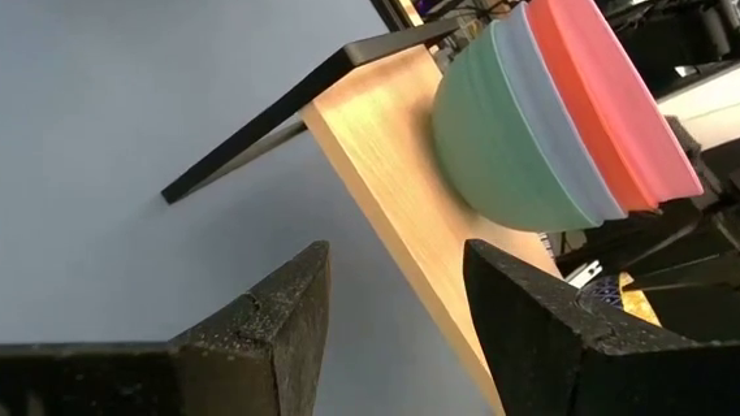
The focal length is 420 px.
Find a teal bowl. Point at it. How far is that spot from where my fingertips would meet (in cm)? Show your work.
Where the fingertips would meet: at (398, 259), depth ~ 11.0 cm
Teal bowl: at (492, 161), depth ~ 24.8 cm
Forward = object depth - fingertip depth = 24.8 - 11.0 = 13.8 cm
Right of the fingertips ~ 6.8 cm
Down from the fingertips ~ -3.3 cm
Total distance = sqrt(forward**2 + right**2 + down**2) = sqrt(13.8**2 + 6.8**2 + (-3.3)**2) = 15.7 cm
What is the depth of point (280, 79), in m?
0.46
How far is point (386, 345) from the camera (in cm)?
43.0
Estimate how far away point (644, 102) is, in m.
0.20
